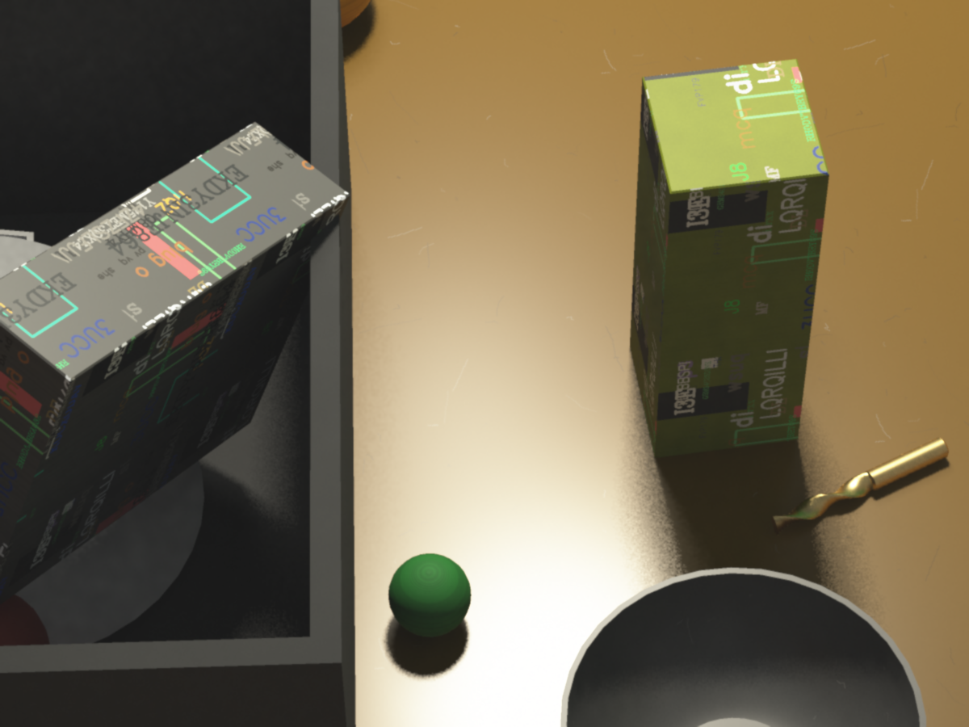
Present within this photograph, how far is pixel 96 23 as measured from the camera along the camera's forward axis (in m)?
1.621

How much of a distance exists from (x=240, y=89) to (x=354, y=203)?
0.364 ft

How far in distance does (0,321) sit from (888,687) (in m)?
0.447

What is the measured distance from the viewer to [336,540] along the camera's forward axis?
1.410m

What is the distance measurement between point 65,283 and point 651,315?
319mm

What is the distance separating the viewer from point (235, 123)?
66.28 inches

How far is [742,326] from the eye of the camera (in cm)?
156.5

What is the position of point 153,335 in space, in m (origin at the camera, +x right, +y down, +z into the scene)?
(-0.142, -0.012, 1.415)

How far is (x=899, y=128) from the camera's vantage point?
1.773 metres

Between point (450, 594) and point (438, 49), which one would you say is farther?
point (438, 49)

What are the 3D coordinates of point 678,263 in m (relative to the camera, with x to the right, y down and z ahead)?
(0.090, -0.046, 1.519)

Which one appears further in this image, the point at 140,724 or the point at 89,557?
the point at 89,557

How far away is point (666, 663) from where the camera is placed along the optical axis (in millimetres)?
1548

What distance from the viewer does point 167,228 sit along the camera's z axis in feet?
4.769

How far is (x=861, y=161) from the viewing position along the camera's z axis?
5.769ft

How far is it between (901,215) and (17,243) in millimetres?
471

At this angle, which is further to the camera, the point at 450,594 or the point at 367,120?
the point at 367,120
